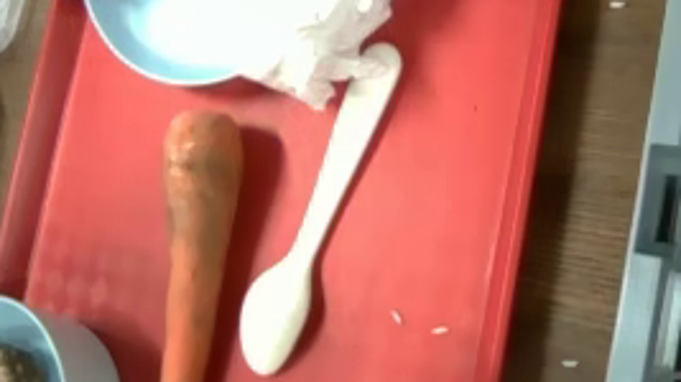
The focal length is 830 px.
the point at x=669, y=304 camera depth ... 22 centimeters.
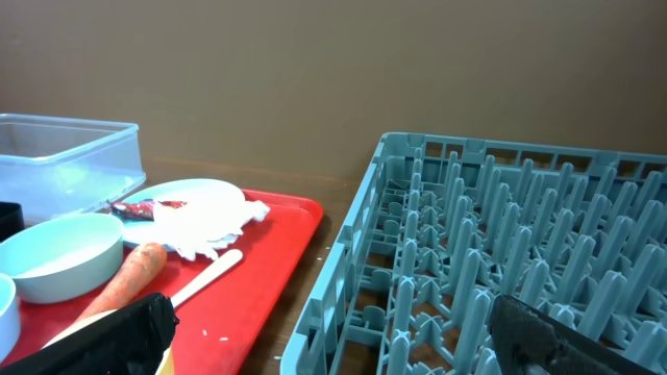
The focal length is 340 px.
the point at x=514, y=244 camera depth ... 33 centimeters.
